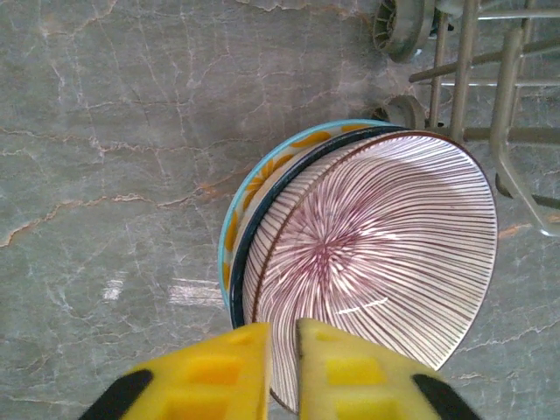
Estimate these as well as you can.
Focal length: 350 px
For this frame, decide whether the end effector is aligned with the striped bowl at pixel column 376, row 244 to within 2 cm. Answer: No
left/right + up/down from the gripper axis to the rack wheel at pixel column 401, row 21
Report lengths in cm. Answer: Right: 5.7 cm, up: 8.2 cm
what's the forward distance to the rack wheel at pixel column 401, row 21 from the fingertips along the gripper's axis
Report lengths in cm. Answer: 11.7 cm
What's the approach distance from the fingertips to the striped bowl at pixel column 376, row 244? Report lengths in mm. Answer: 72 mm
